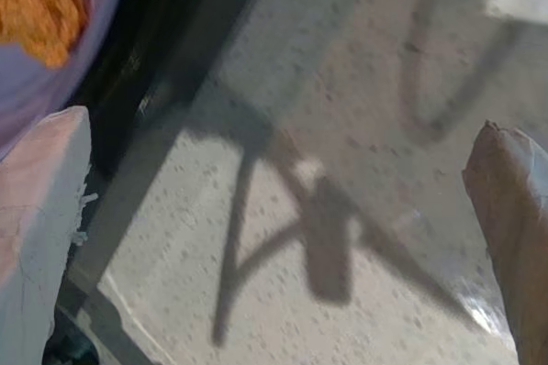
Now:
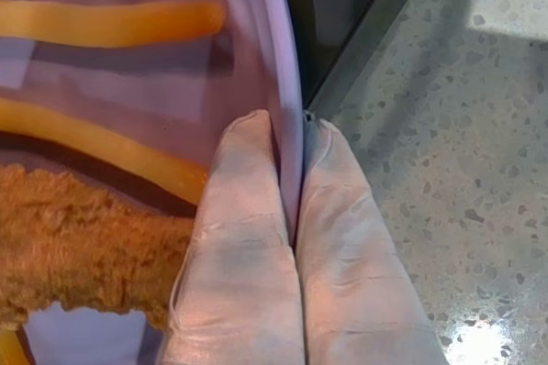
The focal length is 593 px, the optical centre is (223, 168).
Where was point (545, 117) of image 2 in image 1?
out of view
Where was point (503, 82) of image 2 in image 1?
out of view
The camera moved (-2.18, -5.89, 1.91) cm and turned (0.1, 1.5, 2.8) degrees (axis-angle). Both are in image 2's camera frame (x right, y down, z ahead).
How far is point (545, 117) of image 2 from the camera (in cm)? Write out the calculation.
Same point in image 1: out of view, so can't triangulate
Estimated depth ≈ 15.8 cm
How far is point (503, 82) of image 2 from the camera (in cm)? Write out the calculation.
Same point in image 1: out of view, so can't triangulate
Estimated depth ≈ 16.1 cm
